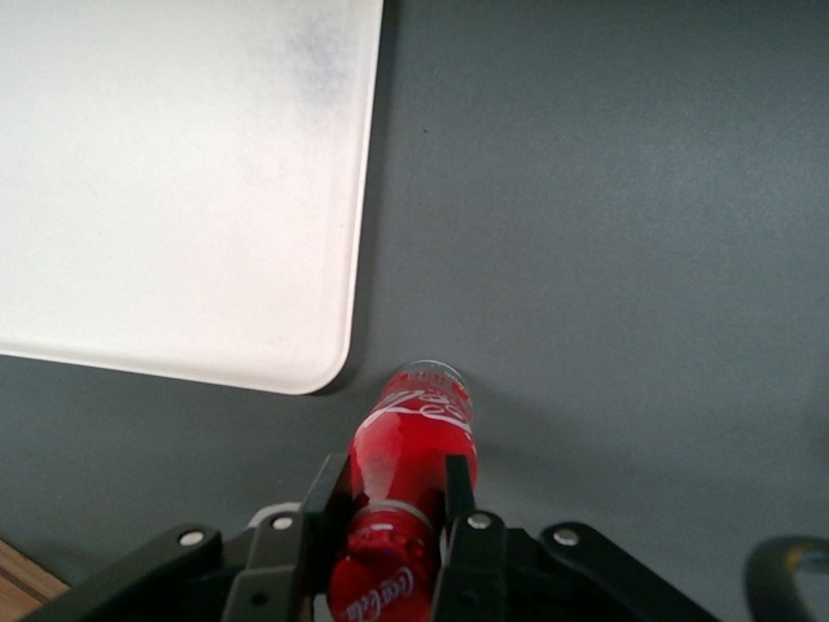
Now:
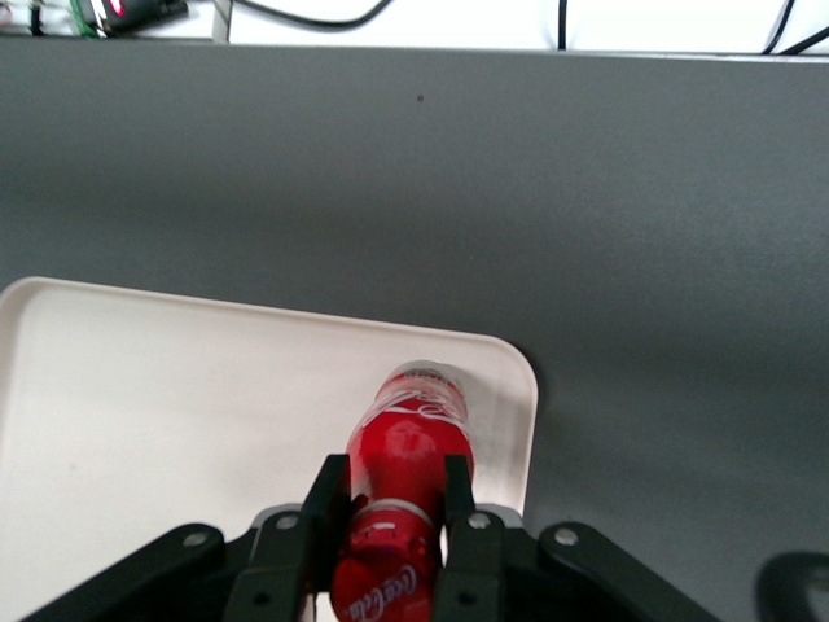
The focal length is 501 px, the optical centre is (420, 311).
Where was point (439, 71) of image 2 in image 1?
out of view
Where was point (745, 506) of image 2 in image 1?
[601, 102]
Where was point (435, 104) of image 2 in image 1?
out of view
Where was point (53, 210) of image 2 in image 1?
out of view
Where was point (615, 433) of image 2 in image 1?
[470, 37]
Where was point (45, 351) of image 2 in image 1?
out of view
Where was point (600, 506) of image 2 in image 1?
[455, 115]
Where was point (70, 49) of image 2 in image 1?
out of view
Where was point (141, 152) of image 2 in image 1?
out of view
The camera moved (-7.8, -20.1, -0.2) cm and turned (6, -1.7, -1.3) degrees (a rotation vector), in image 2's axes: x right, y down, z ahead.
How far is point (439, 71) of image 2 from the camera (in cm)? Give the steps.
Same point in image 1: out of view, so can't triangulate
Depth ≈ 32.8 cm
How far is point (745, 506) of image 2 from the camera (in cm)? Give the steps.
Same point in image 1: (601, 102)
Lens distortion: small
With the camera's turn undone = (601, 102) rotated by (-6, 1.7, 1.3) degrees = (615, 163)
Parallax in y = 163 − 506 = -343 px
Pixels from centre = 163 − 311 = -148 px
Depth = (focal length × move down − pixels from centre × move ahead) / parallax = (501 × (-20.1) − (-148) × (-0.2)) / (-343) = (-10070.1 − 29.6) / (-343) = -10099.7 / (-343) = 29.4 cm
